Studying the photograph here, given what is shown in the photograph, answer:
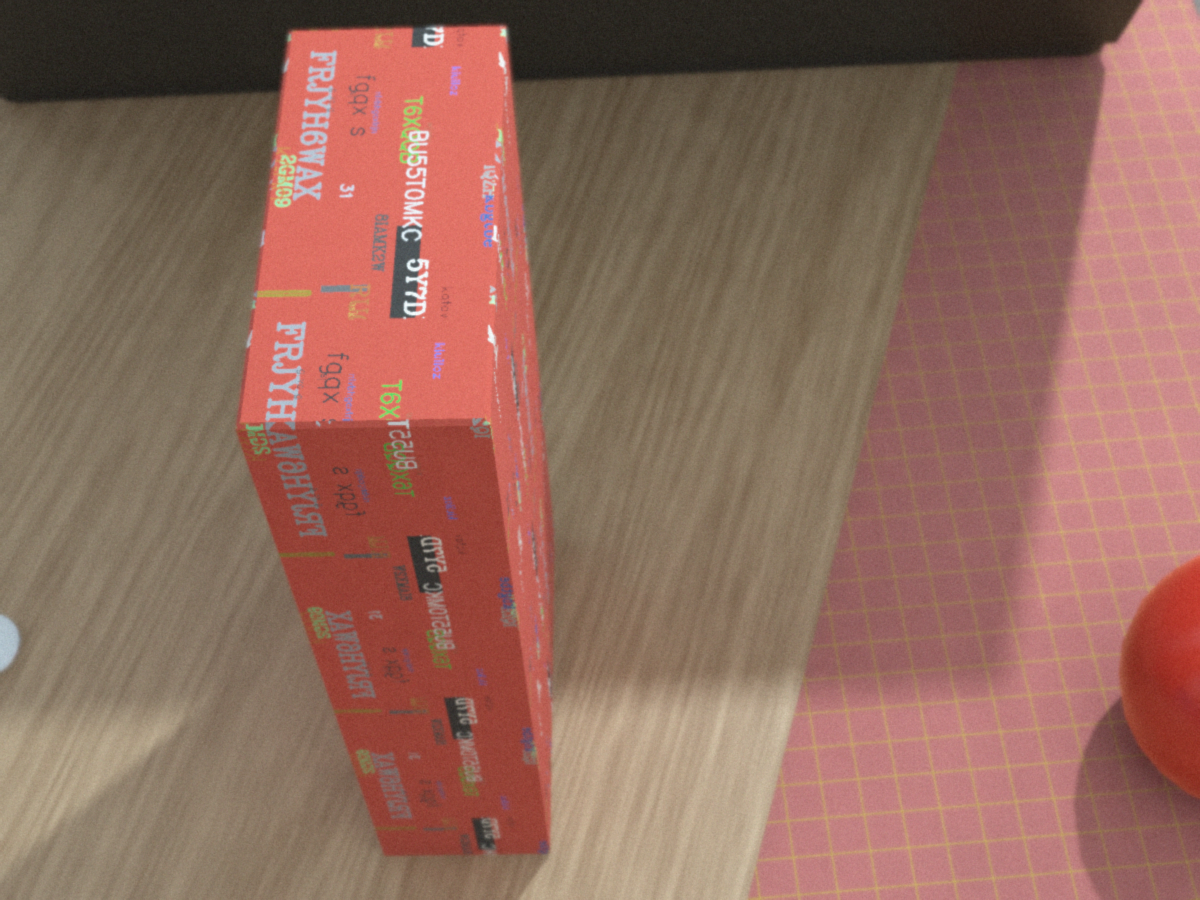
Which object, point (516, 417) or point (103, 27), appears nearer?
point (516, 417)

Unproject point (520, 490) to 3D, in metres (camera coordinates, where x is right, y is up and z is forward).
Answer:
(-0.015, -0.008, 0.332)

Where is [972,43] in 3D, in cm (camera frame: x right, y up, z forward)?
(11.3, 12.3, 53.9)

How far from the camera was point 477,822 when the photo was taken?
0.396 meters

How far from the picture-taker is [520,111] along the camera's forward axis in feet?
1.789

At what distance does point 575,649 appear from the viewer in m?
0.442

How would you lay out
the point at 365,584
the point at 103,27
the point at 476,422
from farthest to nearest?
the point at 103,27
the point at 365,584
the point at 476,422

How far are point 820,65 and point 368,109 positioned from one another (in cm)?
27.4

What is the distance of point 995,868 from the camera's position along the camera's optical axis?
1.342 ft

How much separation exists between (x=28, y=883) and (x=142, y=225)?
200 millimetres

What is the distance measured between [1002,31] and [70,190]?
28.2 cm

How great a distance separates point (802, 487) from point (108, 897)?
0.651 ft

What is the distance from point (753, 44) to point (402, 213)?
26.9cm

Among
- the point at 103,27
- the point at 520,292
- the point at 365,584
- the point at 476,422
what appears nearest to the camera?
the point at 476,422

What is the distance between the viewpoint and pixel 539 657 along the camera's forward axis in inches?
15.07

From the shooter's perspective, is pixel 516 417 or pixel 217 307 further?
pixel 217 307

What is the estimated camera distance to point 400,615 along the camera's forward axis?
1.038 feet

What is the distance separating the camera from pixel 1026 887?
40.6 centimetres

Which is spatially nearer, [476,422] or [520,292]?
[476,422]

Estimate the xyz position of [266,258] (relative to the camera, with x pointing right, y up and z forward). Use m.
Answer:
(-0.053, 0.031, 0.286)

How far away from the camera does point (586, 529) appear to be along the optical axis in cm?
46.1

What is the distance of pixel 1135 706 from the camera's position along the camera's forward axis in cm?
39.8

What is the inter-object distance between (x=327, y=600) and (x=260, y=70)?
27.2 centimetres
